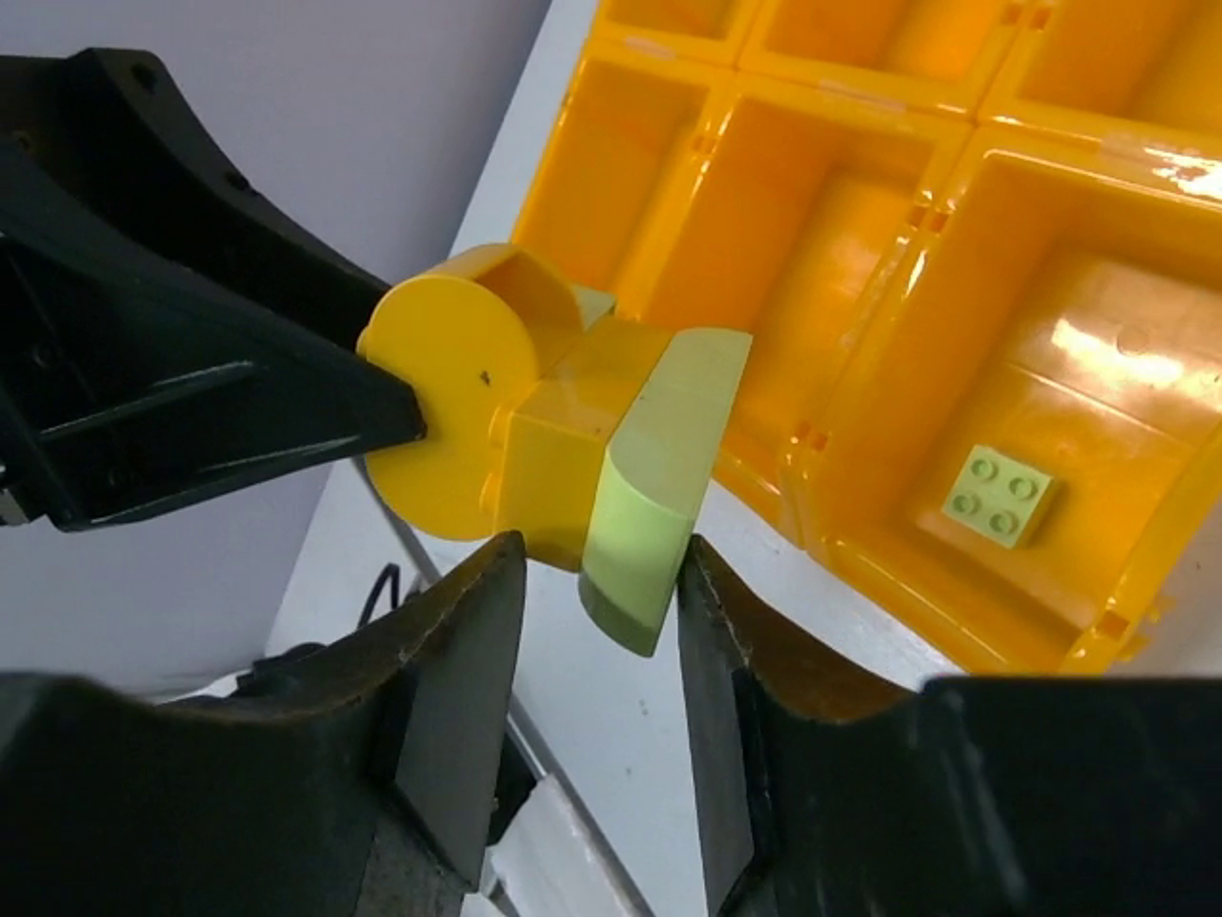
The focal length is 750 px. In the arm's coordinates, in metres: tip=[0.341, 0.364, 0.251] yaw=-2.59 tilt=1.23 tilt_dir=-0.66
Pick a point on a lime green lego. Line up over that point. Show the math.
Lime green lego: pixel (999, 497)
Spot straight below the gripper: (599, 547)
Offset right in the picture ≈ 0.005 m
Offset up in the picture ≈ 0.030 m
Picture right, in the arm's axes = (cos(yaw), sin(yaw)) = (cos(-2.59), sin(-2.59)) = (-0.852, -0.524)
Picture up, in the arm's axes = (-sin(yaw), cos(yaw)) = (0.524, -0.852)
Move = offset right × picture right + offset up × picture up = 0.005 × (-0.852, -0.524) + 0.030 × (0.524, -0.852) = (0.011, -0.028) m
Goal = tip + move = (0.341, 0.364) + (0.011, -0.028) = (0.352, 0.336) m
Distance to move = √(0.011² + (-0.028)²) = 0.030 m
Already lined up (within 0.02 m)? 0.030 ≥ 0.02, so no
